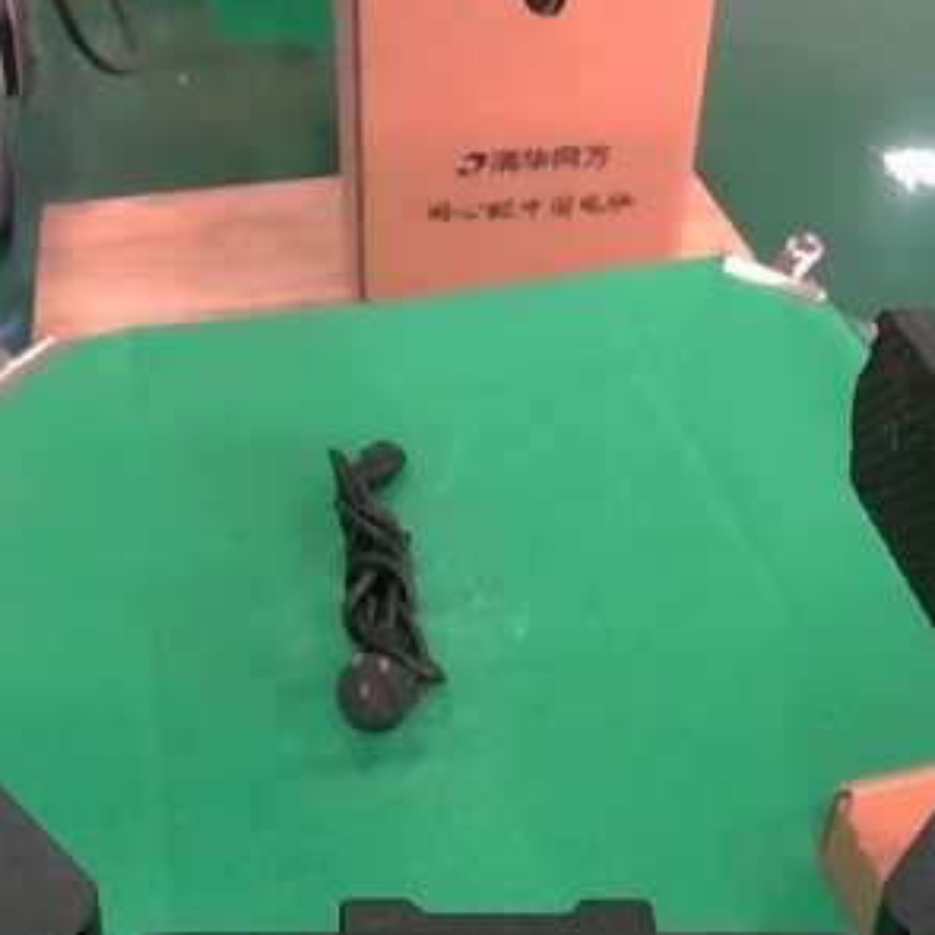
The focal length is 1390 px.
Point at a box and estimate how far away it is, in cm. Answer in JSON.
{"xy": [518, 112], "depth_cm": 156.8}
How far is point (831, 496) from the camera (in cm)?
80.6
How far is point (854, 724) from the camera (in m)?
0.675
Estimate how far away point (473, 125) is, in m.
1.572
